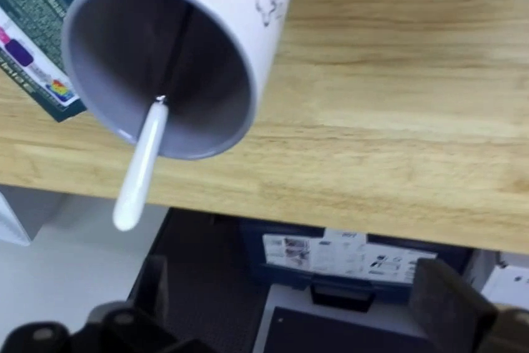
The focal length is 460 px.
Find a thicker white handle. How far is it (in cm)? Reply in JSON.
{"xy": [130, 204], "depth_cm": 19.4}
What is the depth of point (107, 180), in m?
0.48
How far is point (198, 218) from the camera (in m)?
1.16
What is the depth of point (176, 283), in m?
1.07
